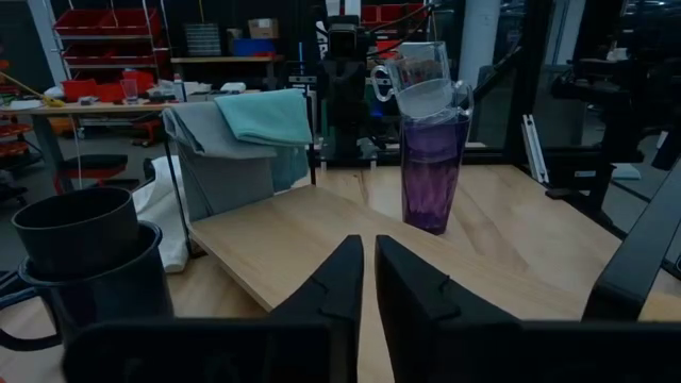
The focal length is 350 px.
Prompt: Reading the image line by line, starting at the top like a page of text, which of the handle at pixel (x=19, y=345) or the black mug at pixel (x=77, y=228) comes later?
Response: the handle

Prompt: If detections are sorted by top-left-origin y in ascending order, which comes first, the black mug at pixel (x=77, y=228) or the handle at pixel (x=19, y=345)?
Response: the black mug

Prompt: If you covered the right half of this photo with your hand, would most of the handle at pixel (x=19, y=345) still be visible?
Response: yes

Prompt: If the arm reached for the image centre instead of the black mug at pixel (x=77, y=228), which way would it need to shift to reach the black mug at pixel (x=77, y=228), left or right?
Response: left

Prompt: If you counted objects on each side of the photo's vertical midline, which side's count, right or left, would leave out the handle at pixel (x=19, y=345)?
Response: right

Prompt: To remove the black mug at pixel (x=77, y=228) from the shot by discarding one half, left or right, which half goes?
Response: left

